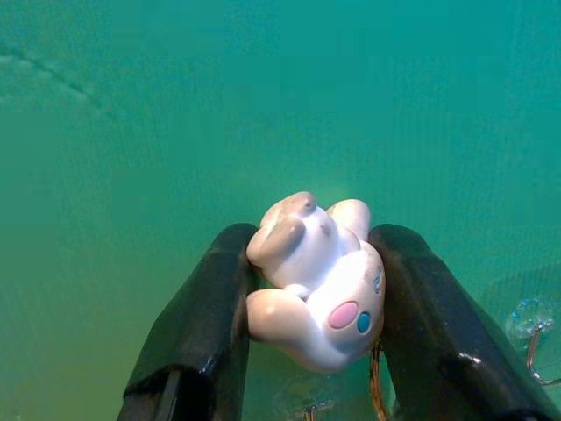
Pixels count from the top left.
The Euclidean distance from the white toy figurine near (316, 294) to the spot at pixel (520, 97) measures 80 mm.
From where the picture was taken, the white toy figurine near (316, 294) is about 76 mm away.
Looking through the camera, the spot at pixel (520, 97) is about 99 mm away.
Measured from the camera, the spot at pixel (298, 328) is 71 mm away.
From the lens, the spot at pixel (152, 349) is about 60 mm away.
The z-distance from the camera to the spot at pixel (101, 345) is 114 mm.
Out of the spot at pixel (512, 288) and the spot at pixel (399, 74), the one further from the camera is the spot at pixel (512, 288).
